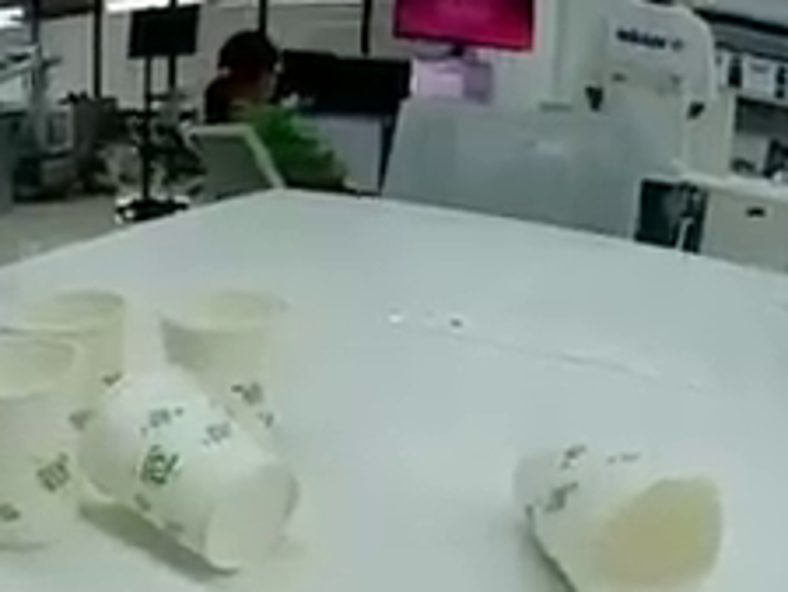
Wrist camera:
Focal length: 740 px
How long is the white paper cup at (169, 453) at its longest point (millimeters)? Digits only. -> 101
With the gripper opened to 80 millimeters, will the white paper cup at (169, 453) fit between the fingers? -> yes
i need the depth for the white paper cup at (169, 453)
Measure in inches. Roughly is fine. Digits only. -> 12
